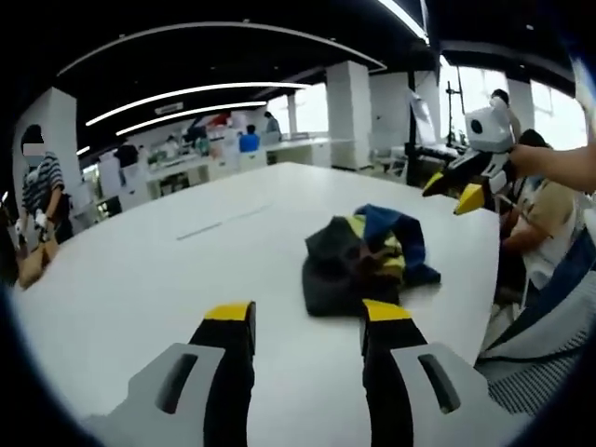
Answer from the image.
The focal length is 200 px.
Q1. How far does the camera sit from the spot at (266,350)? Round it.
A1. About 0.2 meters.

Q2. Judging by depth only, is the spot at (314,93) nearer to the viewer than the spot at (346,75)?
A2. No.

Q3. Give me the depth of the spot at (237,102). Round it.
A3. About 5.5 meters.

Q4. How far away does the spot at (264,139) sit from the point where this was shot? Round it.
A4. About 3.5 meters.

Q5. Who's closer to the camera, the spot at (185,174) or the spot at (300,143)?
A5. The spot at (300,143).

